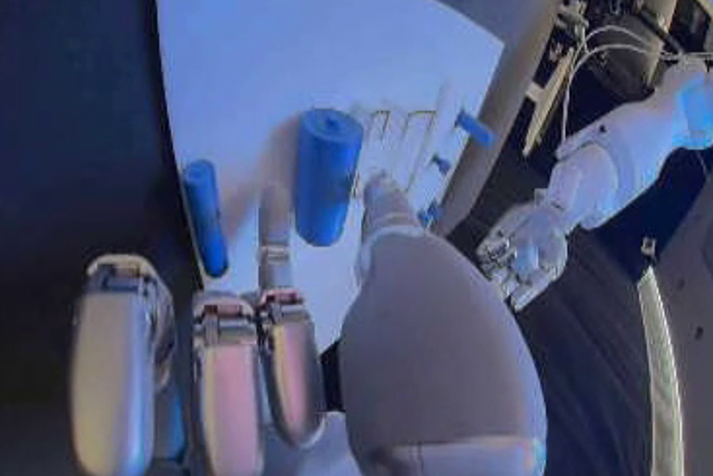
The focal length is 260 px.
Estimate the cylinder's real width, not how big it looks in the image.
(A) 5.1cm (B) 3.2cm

(B)

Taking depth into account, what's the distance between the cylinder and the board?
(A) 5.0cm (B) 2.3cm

(A)

